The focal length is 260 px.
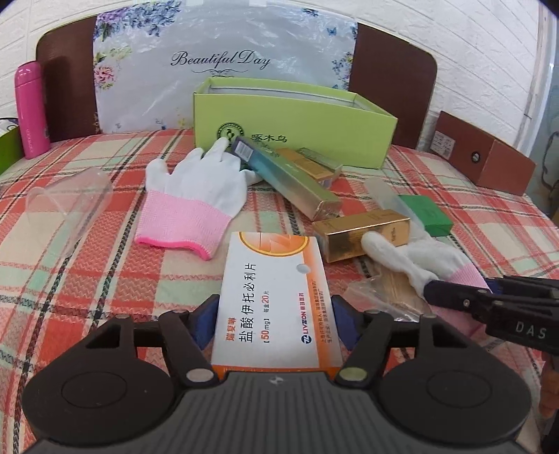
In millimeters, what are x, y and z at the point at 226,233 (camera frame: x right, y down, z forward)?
(-42, -2, 221)

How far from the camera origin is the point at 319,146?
1.104ft

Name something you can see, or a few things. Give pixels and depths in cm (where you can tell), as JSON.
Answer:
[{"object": "open light-green box", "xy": [297, 119], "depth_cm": 30.5}, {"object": "brown box", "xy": [486, 154], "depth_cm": 37.2}, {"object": "long teal-green carton", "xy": [290, 175], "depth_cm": 24.8}, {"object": "pink bottle", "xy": [31, 108]}]

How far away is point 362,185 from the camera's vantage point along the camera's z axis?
0.326 meters

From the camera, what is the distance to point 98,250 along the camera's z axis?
0.184 meters

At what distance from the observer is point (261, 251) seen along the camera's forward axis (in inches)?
6.73

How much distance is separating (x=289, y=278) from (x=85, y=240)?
0.604ft

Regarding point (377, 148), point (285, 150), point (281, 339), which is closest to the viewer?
point (281, 339)

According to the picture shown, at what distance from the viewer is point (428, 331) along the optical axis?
0.077 m

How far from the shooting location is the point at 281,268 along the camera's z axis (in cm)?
16.1

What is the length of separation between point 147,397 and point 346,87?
52.4 cm

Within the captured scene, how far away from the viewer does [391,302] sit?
6.97 inches

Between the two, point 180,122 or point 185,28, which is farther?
point 180,122

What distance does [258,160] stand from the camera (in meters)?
0.272

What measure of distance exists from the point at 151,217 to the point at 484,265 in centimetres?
35.9

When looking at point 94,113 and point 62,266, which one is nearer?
point 62,266

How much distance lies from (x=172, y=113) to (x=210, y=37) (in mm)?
158

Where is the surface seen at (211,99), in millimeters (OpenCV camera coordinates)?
(-77, -165, 274)
